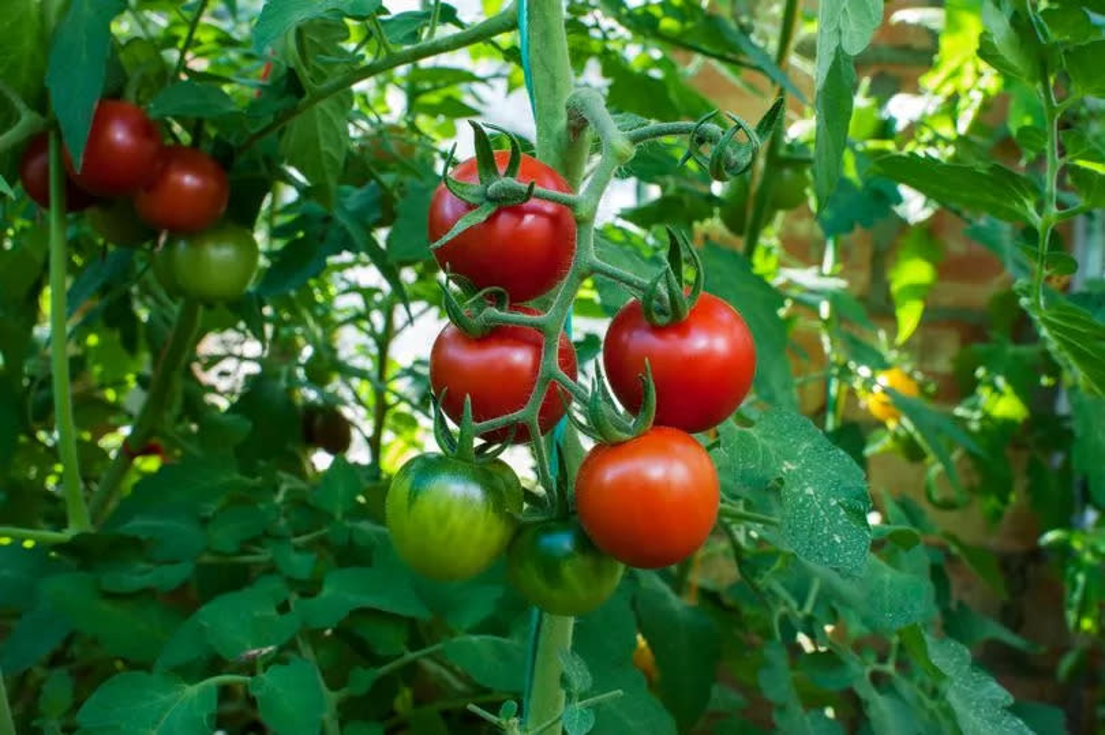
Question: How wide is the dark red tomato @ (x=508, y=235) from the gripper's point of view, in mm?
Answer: 57 mm

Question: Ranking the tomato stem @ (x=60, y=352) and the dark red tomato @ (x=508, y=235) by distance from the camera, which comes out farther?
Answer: the tomato stem

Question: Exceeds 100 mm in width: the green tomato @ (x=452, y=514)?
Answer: no

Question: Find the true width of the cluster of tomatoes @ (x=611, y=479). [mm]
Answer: 134 mm

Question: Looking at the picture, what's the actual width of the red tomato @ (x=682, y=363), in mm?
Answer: 59 mm

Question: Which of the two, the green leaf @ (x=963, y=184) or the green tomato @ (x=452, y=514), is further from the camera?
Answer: the green leaf

